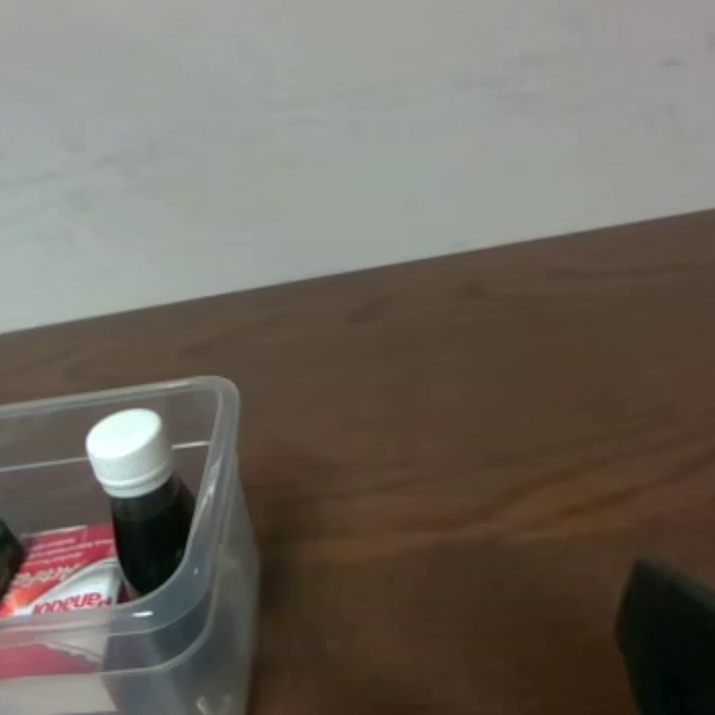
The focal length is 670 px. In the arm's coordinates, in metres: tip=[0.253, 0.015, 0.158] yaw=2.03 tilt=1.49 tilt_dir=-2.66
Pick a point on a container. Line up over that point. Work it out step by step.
Container: at (135, 666)
Spot straight below the gripper: below the image
Offset right in the image ≈ -0.074 m
Offset up in the image ≈ 0.070 m
Image right, in the arm's axes = (cos(yaw), sin(yaw)) = (cos(2.03), sin(2.03)) = (-0.443, 0.896)
Image up, in the arm's axes = (-sin(yaw), cos(yaw)) = (-0.896, -0.443)
Move = offset right × image right + offset up × image up = -0.074 × (-0.443, 0.896) + 0.070 × (-0.896, -0.443) = (-0.030, -0.097) m
Goal = tip + move = (0.253, 0.015) + (-0.030, -0.097) = (0.223, -0.082) m
Length of the move = √((-0.030)² + (-0.097)²) = 0.102 m
Lined up before moving (within 0.02 m)? 0.102 ≥ 0.02, so no
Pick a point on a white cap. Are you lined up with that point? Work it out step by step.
White cap: at (129, 452)
Spot straight below the gripper: below the image
Offset right in the image ≈ -0.072 m
Offset up in the image ≈ 0.124 m
Image right, in the arm's axes = (cos(yaw), sin(yaw)) = (cos(2.03), sin(2.03)) = (-0.443, 0.896)
Image up, in the arm's axes = (-sin(yaw), cos(yaw)) = (-0.896, -0.443)
Move = offset right × image right + offset up × image up = -0.072 × (-0.443, 0.896) + 0.124 × (-0.896, -0.443) = (-0.079, -0.119) m
Goal = tip + move = (0.253, 0.015) + (-0.079, -0.119) = (0.174, -0.104) m
Length of the move = √((-0.079)² + (-0.119)²) = 0.143 m
Lined up (within 0.02 m)? 0.143 ≥ 0.02, so no
